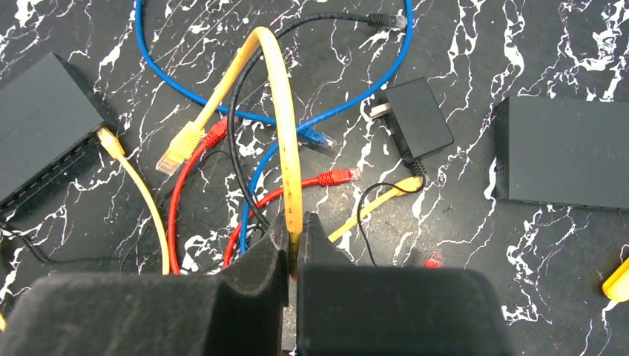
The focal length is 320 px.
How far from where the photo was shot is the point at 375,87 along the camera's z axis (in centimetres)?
31.8

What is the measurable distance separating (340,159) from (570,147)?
21.3 centimetres

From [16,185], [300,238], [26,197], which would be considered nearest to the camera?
[300,238]

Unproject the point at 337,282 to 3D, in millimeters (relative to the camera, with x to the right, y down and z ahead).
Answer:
(2, 10, 33)

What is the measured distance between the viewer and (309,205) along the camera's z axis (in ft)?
1.059

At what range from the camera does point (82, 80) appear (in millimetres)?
348

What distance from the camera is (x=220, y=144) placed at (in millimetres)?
336

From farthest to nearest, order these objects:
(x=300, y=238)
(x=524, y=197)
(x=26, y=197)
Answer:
1. (x=26, y=197)
2. (x=524, y=197)
3. (x=300, y=238)

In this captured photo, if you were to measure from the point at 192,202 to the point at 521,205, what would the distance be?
1.079 ft

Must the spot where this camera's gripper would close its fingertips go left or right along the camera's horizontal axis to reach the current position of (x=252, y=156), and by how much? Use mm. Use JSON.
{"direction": "left", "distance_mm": 57}

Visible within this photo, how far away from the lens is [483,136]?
0.324 m

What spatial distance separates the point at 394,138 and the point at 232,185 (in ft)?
0.564

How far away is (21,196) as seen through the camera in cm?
33.1

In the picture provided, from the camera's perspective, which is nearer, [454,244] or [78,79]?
[454,244]

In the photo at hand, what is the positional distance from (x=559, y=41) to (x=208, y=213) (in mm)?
408

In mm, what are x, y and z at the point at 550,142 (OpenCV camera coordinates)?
(218, -36, 295)

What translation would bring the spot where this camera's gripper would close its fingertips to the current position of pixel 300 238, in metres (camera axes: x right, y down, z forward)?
(0.003, 0.002, -0.038)

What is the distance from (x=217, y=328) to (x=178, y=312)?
0.010 m

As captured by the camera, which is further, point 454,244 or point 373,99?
point 373,99

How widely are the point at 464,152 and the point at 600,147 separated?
0.115m

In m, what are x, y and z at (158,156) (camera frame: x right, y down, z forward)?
(-0.165, -0.026, 0.337)

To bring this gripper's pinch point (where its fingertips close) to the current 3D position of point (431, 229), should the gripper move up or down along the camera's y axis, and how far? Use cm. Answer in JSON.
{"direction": "down", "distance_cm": 3.0}

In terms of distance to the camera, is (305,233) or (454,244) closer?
(305,233)

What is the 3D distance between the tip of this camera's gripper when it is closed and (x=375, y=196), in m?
0.185

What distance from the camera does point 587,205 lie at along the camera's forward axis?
286mm

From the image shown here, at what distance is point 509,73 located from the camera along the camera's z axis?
33.2cm

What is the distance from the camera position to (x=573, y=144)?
294mm
